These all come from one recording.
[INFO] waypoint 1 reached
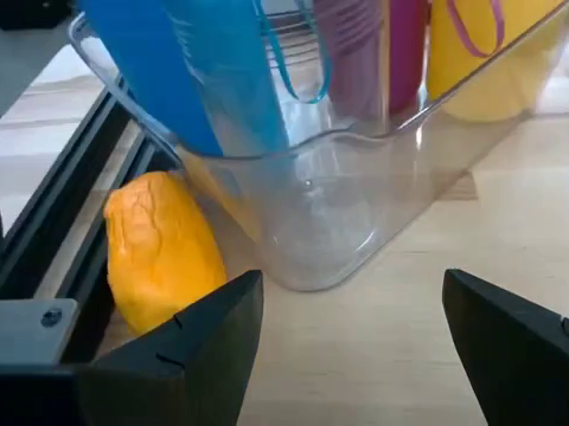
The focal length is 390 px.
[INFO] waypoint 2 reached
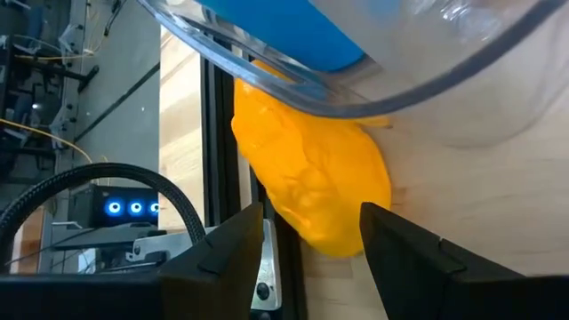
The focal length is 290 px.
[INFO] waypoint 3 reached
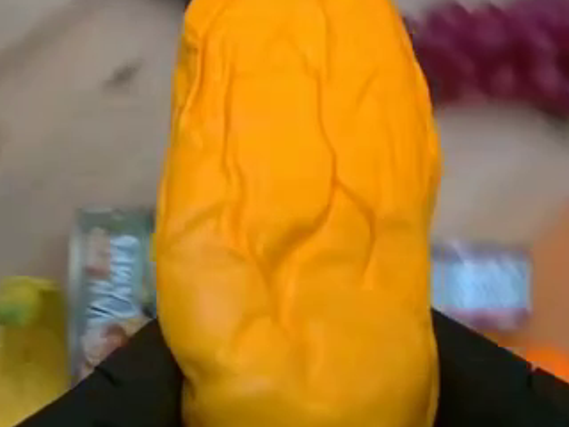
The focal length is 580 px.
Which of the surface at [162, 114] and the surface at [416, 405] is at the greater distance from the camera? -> the surface at [162, 114]
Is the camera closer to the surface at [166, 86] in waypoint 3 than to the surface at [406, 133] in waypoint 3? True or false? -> false
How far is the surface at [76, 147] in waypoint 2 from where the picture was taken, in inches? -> 175.4 inches
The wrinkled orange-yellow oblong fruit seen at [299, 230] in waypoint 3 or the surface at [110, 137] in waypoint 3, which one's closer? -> the wrinkled orange-yellow oblong fruit seen at [299, 230] in waypoint 3
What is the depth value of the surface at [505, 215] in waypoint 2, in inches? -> 4.6 inches
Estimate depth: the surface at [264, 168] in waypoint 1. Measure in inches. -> 5.4 inches
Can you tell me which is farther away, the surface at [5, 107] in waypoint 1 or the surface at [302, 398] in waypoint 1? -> the surface at [5, 107] in waypoint 1
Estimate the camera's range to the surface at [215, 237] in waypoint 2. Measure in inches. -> 3.0 inches
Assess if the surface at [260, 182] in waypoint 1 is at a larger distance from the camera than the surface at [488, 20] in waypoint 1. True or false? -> false
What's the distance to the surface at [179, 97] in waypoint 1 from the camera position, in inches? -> 7.1 inches
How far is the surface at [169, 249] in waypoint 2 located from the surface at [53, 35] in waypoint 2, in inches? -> 228.1 inches
